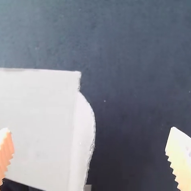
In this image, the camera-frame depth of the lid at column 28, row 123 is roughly 21.2 centimetres.
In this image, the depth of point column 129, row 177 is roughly 28.0 centimetres.
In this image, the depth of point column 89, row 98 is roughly 32.4 centimetres.
